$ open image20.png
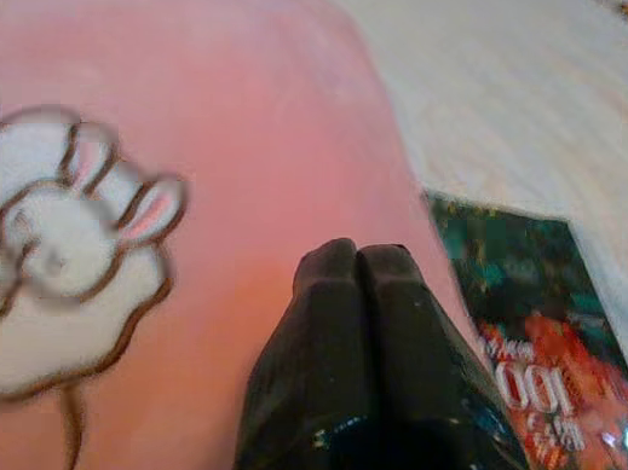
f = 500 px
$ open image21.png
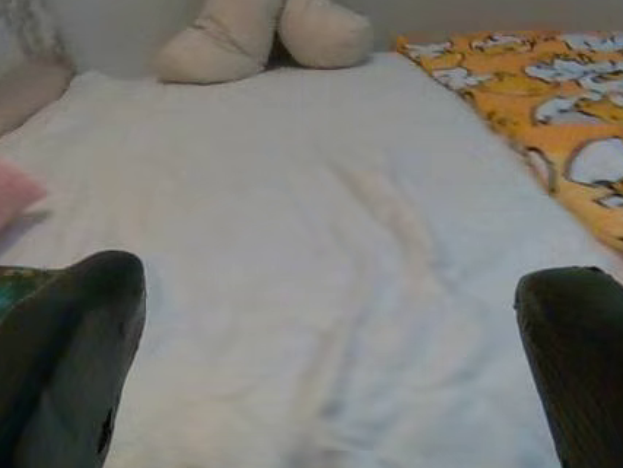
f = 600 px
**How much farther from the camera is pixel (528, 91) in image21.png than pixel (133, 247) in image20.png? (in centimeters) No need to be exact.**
85 cm.

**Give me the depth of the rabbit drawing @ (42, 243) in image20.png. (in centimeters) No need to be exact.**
12 cm.

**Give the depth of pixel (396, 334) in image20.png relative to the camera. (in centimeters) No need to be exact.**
7 cm.

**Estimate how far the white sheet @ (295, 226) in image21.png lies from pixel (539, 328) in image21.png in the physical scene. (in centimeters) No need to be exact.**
52 cm.

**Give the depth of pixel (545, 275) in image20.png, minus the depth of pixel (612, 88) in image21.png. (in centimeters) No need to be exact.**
-62 cm.

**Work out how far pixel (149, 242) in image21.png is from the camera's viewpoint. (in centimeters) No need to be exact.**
59 cm.

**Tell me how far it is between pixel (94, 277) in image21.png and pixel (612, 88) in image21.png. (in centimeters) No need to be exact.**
102 cm.

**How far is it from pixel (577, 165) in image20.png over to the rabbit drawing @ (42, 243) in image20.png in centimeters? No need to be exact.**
46 cm.

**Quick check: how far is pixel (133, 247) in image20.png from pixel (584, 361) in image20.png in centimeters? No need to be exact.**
27 cm.

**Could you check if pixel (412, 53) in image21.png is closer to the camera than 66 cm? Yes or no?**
No.

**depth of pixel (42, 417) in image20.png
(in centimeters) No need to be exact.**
11 cm.

